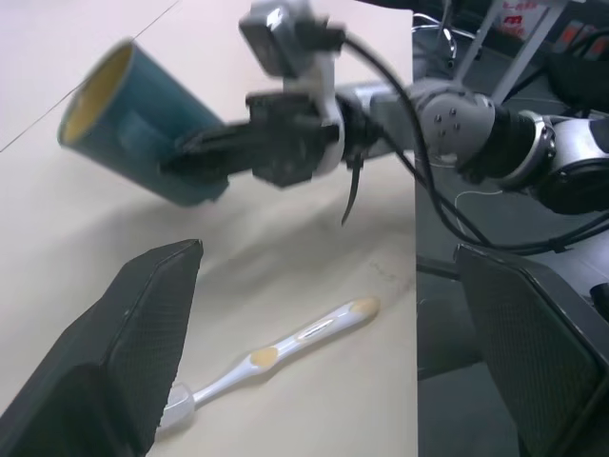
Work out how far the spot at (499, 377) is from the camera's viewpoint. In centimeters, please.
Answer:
8.0
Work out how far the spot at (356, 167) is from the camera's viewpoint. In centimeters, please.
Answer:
30.0
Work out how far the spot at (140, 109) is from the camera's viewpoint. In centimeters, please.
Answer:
22.4
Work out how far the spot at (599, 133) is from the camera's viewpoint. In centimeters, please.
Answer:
29.4
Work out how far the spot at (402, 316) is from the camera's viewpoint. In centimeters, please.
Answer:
28.1
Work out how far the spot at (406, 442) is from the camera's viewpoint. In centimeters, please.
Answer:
22.7
